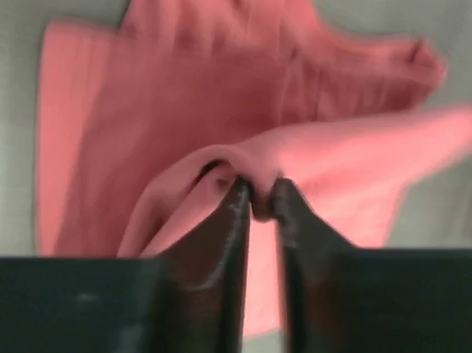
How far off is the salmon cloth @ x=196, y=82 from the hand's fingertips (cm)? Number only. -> 11
